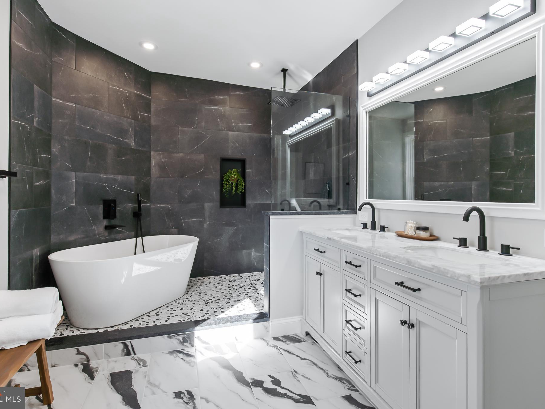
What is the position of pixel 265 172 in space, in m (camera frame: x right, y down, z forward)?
(-0.11, -0.48, 4.15)

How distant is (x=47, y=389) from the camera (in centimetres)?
160

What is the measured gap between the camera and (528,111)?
4.66ft

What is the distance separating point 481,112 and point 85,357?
3.11m

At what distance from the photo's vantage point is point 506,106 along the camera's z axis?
4.97 feet

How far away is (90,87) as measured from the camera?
9.78ft

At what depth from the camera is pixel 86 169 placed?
2979 millimetres

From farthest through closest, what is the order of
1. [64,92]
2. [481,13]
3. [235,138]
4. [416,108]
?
[235,138] → [64,92] → [416,108] → [481,13]

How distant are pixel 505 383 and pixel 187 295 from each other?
9.09ft

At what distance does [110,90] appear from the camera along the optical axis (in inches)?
125

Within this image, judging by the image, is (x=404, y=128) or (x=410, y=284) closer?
(x=410, y=284)

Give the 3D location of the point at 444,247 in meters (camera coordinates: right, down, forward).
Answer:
(1.06, 0.26, 1.75)

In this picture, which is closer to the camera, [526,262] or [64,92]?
[526,262]

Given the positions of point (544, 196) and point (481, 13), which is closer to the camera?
point (544, 196)

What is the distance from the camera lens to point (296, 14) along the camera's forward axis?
2.44 m

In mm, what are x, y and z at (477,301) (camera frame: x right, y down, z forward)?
(754, 358, 1052)

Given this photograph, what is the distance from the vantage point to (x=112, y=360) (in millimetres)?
2078

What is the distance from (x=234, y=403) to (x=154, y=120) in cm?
331

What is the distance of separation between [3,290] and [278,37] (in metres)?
3.07

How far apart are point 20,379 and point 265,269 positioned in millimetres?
1881

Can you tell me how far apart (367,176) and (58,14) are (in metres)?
3.21

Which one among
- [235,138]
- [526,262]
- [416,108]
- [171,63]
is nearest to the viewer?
[526,262]

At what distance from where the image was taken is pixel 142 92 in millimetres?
3537
